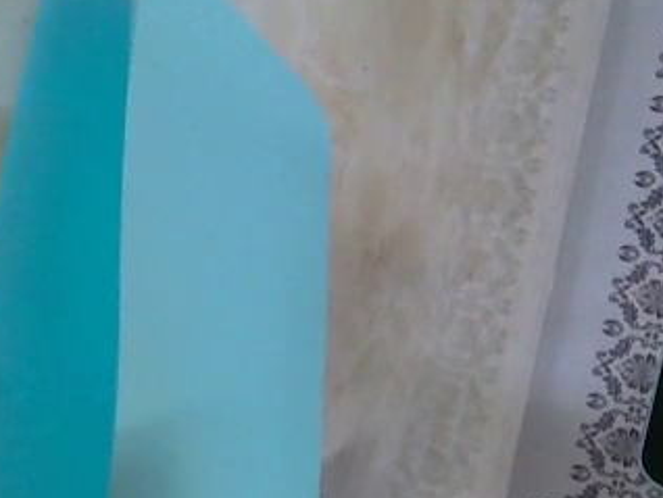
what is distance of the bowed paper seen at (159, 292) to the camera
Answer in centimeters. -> 11.8 cm
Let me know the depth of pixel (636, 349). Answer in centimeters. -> 68.1 cm
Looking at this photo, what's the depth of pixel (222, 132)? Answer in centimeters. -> 13.2 cm
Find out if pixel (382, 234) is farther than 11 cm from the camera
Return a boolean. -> True
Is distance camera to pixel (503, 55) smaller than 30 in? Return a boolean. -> True
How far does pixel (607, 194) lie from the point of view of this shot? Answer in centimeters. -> 69.7 cm
